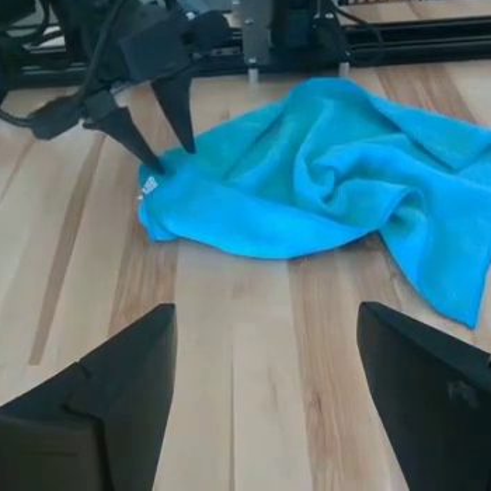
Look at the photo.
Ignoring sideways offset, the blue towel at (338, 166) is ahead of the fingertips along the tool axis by 29.6 centimeters.
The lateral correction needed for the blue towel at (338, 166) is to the right.
